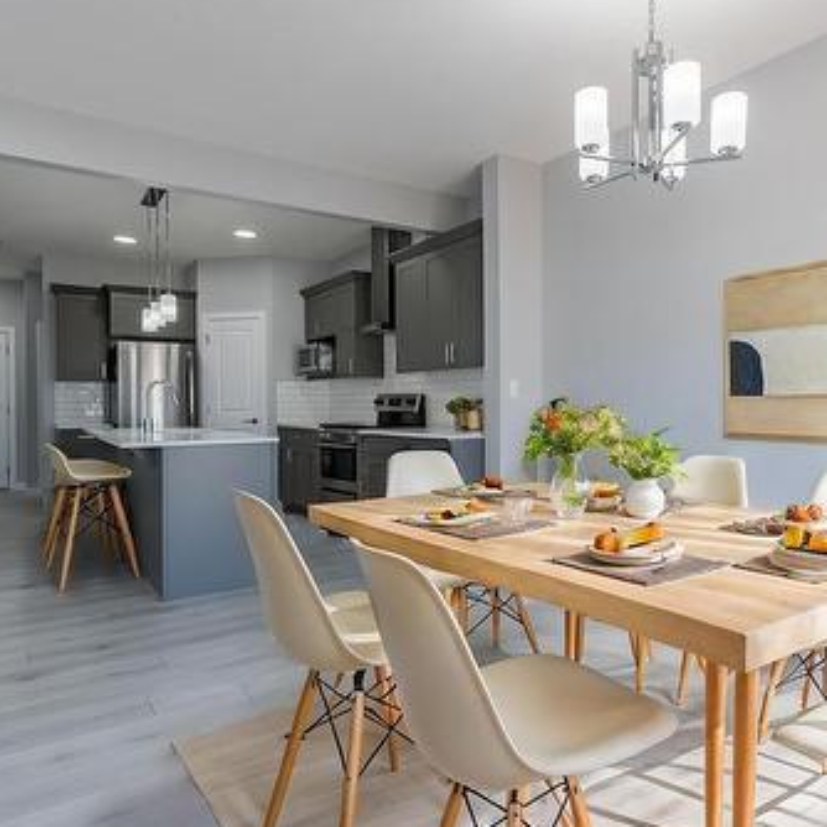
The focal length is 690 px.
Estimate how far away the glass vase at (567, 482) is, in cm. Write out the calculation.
Edges: (569, 454), (569, 518)
True size ≈ 19.6 cm
Size in pixels = 518 − 454 = 64 px
Distance = focal length × true size ÷ size in pixels = 690 × 19.6 ÷ 64 = 211.3 cm
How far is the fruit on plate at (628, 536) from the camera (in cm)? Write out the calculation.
Edges: (592, 543), (665, 532)
True size ≈ 16.4 cm
Size in pixels = √((665 − 592)² + (543 − 532)²) = 74 px
Distance = focal length × true size ÷ size in pixels = 690 × 16.4 ÷ 74 = 152.9 cm
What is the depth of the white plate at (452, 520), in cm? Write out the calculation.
Edges: (401, 519), (490, 519)
True size ≈ 25.4 cm
Size in pixels = 490 − 401 = 89 px
Distance = focal length × true size ÷ size in pixels = 690 × 25.4 ÷ 89 = 196.9 cm
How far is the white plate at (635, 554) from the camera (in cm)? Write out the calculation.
Edges: (591, 559), (685, 547)
True size ≈ 20.3 cm
Size in pixels = √((685 − 591)² + (559 − 547)²) = 95 px
Distance = focal length × true size ÷ size in pixels = 690 × 20.3 ÷ 95 = 147.4 cm
